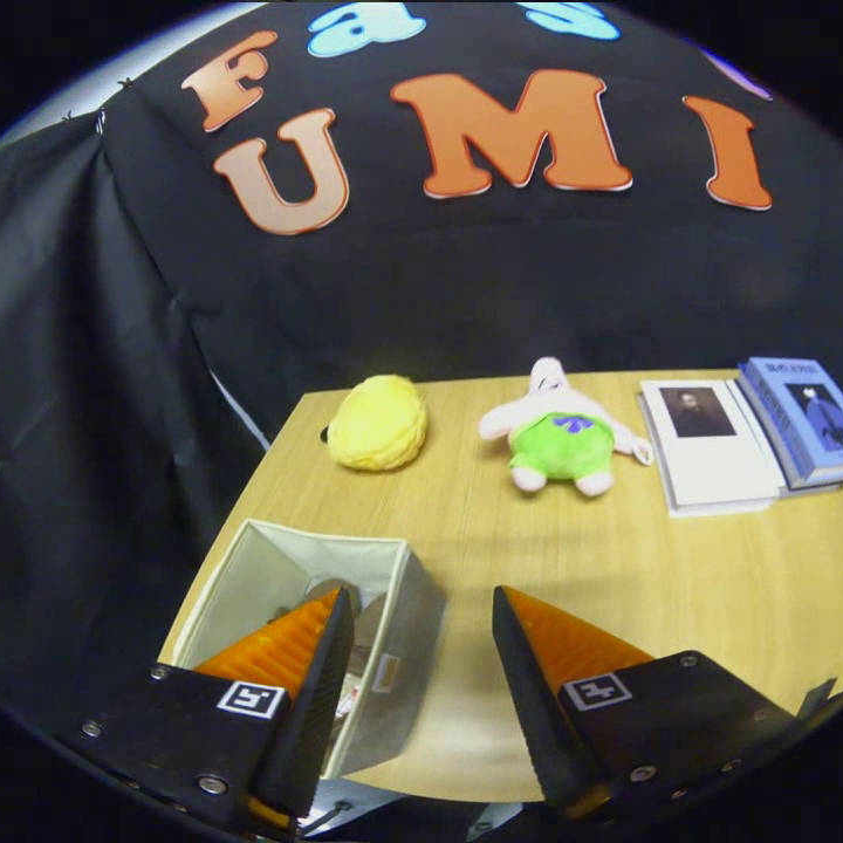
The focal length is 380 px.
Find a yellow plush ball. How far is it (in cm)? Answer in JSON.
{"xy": [378, 424], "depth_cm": 56.1}
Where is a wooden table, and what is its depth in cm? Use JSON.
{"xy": [712, 584], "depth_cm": 32.4}
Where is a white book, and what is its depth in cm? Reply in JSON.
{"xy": [708, 445], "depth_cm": 44.1}
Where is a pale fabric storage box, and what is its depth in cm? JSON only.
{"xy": [375, 559], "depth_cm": 34.5}
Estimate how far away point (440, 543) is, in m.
0.49
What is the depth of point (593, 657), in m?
0.08
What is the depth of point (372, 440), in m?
0.56
